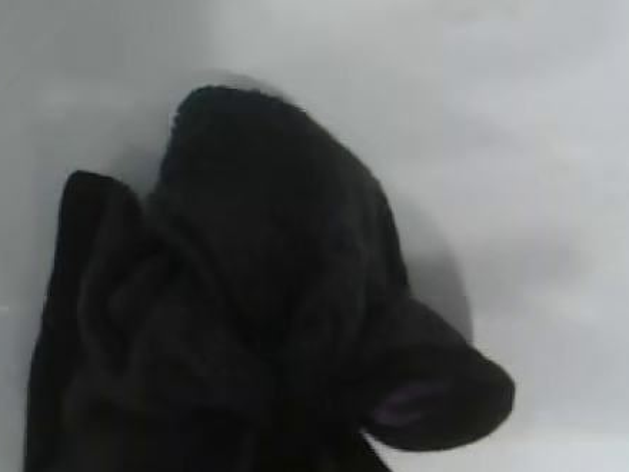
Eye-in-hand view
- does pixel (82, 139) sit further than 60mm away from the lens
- yes
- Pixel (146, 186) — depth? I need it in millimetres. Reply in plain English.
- Its depth is about 147mm.
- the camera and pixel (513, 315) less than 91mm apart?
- no
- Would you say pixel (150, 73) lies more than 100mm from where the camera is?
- yes
